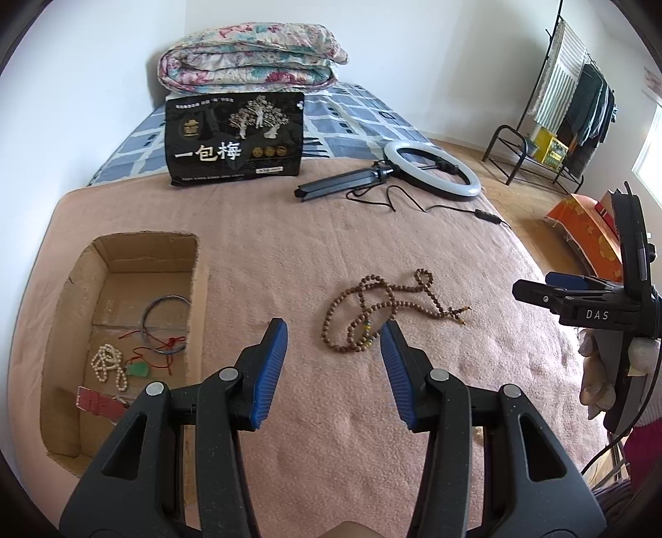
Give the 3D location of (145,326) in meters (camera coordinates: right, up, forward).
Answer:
(-0.201, -0.071, 0.215)

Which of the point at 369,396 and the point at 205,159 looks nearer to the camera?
the point at 369,396

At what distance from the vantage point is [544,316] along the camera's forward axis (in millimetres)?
320

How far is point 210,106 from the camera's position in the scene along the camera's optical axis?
315 millimetres

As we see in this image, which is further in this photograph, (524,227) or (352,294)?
(524,227)

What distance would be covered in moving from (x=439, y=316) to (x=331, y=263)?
0.499 feet

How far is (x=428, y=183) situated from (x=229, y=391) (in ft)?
1.629

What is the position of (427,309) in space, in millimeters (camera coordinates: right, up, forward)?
(119, -60, 299)

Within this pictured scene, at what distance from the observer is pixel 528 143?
1326 millimetres

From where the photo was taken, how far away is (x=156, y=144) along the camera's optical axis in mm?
505

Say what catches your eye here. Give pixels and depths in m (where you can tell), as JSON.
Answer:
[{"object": "open cardboard box", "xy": [199, 298], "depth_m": 0.217}, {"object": "black snack bag", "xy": [236, 139], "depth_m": 0.362}, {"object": "red strap", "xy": [97, 404]}, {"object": "pinkish-brown blanket", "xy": [331, 232], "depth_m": 0.361}, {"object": "thin metal bangle", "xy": [166, 327]}]

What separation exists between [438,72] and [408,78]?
23.7cm

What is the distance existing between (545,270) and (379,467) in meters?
1.281

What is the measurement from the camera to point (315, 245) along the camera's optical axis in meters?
0.338

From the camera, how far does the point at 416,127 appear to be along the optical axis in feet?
5.236

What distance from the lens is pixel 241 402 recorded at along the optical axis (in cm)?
6.7

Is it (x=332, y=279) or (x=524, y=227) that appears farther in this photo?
(x=524, y=227)

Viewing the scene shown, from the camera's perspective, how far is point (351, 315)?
28.0 centimetres
